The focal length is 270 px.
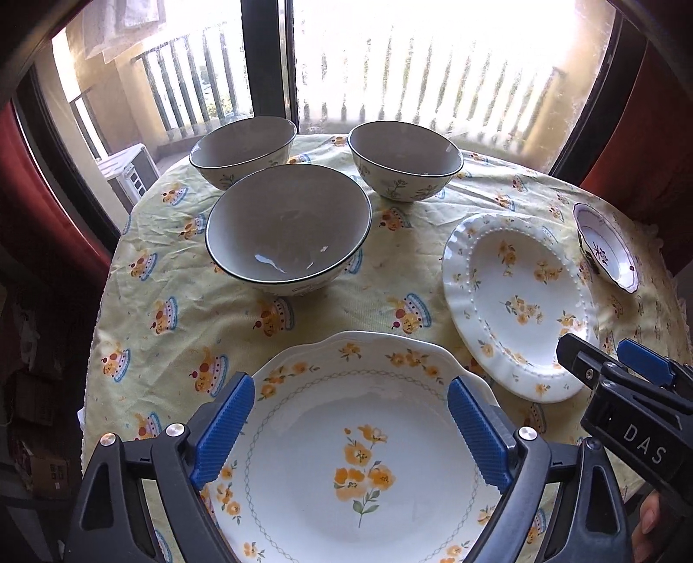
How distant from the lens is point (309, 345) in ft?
0.587

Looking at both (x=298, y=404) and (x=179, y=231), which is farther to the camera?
(x=179, y=231)

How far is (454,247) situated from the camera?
226 mm

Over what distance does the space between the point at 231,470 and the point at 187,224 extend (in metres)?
0.269

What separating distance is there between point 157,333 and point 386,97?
61.5 cm

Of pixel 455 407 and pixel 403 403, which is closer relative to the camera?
pixel 455 407

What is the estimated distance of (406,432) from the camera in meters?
0.184

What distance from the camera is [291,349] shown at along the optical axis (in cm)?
17.6

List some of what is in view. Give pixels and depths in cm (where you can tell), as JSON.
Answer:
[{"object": "bright window", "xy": [412, 65]}, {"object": "round beaded-rim flowered plate", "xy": [520, 299], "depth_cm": 23.9}]

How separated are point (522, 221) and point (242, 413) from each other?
32.5cm

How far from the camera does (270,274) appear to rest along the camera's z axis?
20.5cm

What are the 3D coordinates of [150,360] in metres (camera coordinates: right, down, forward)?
(-0.187, 0.054, 0.195)

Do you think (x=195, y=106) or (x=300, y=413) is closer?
(x=300, y=413)

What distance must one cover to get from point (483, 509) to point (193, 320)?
0.980ft

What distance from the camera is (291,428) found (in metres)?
0.178

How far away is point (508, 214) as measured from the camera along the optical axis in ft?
1.011

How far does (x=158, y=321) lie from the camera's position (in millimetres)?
213

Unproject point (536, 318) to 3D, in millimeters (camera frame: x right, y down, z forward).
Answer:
(195, 17, 228)
